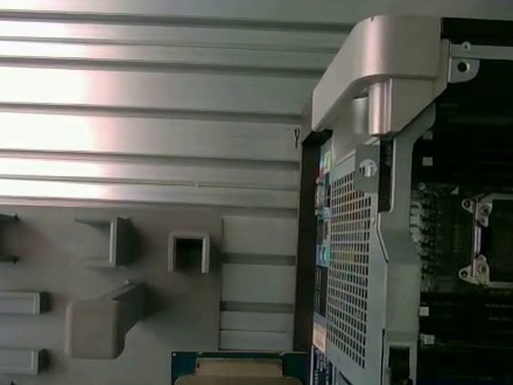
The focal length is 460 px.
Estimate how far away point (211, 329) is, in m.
0.38
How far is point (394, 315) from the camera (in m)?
0.22
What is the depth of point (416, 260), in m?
0.22
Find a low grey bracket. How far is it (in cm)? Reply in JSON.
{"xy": [99, 323], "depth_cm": 24.2}
